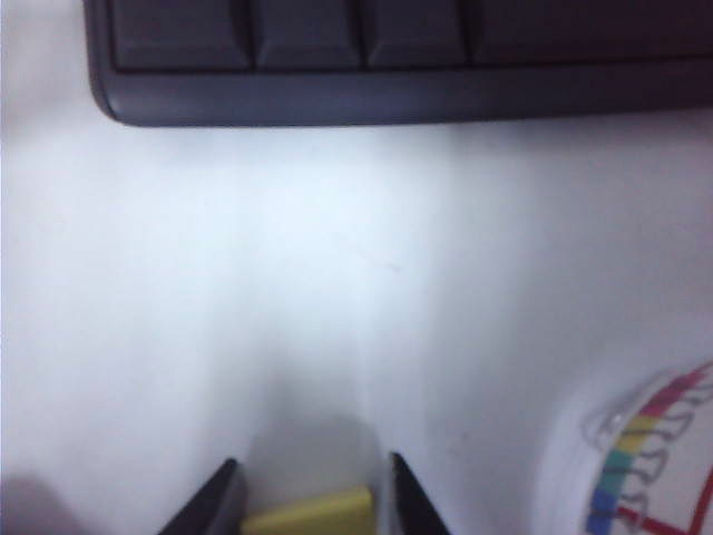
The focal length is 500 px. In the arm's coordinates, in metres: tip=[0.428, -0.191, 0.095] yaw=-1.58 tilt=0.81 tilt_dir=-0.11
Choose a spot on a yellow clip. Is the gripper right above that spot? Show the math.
Yellow clip: pixel (309, 514)
Where the gripper would land: (315, 465)
Gap right in the image ≈ -0.001 m
Gap up in the image ≈ -0.008 m
Image right, in the arm's axes = (cos(yaw), sin(yaw)) = (cos(-1.58), sin(-1.58)) = (-0.009, -1.000)
Image up, in the arm's axes = (-sin(yaw), cos(yaw)) = (1.000, -0.009)
Move = gap right × image right + gap up × image up = -0.001 × (-0.009, -1.000) + (-0.008) × (1.000, -0.009) = (-0.008, 0.001) m
New position = tip + move = (0.428, -0.191) + (-0.008, 0.001) = (0.420, -0.190) m
Distance to move = √((-0.008)² + 0.001²) = 0.008 m
Lined up (within 0.02 m)? 0.008 < 0.02, so yes
